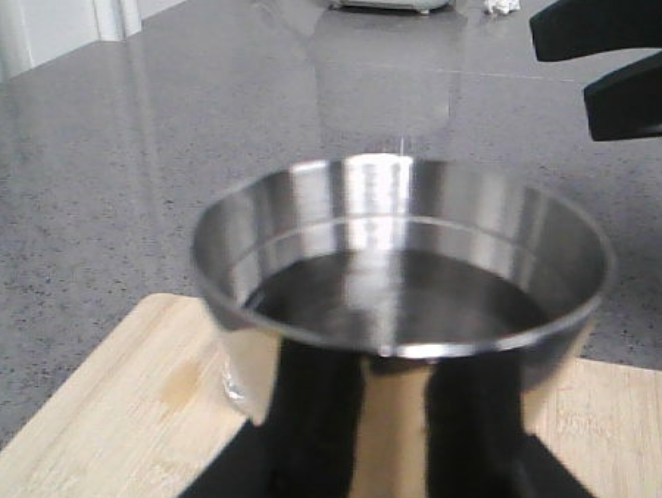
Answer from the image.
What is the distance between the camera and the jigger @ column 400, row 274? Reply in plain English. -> Roughly 0.107 m.
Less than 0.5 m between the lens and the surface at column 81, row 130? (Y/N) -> N
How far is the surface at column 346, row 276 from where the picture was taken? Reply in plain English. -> 0.106 m or so.
